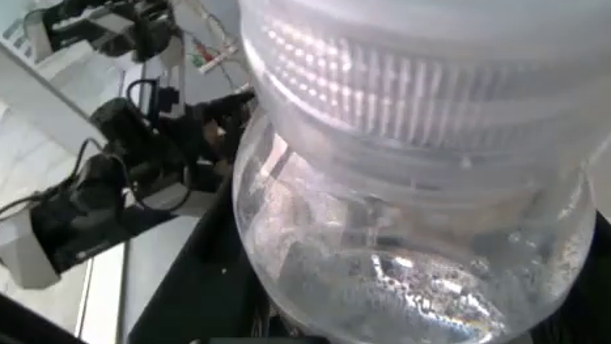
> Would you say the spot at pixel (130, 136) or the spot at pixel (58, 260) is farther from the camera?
The spot at pixel (58, 260).
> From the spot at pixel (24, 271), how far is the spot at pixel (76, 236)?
About 4.5 inches.
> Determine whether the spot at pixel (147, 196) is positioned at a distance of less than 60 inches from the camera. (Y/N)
Y.
